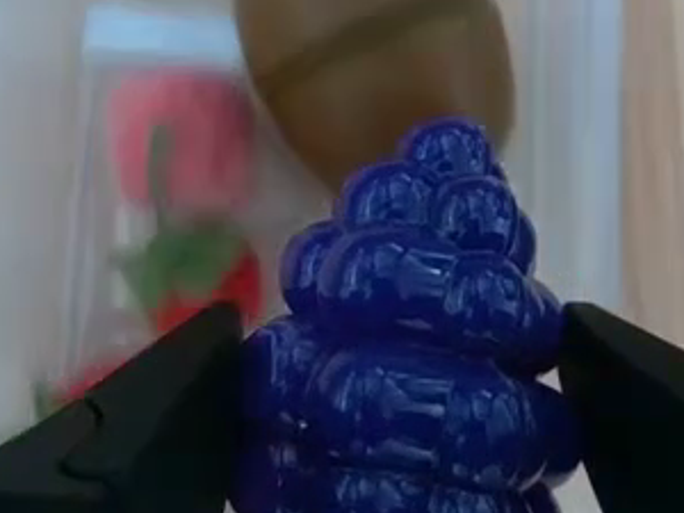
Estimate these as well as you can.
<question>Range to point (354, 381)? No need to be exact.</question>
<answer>about 3 inches</answer>
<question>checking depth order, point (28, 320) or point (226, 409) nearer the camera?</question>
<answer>point (226, 409)</answer>
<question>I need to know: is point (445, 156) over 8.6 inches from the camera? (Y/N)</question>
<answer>N</answer>
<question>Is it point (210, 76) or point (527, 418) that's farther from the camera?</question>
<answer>point (210, 76)</answer>
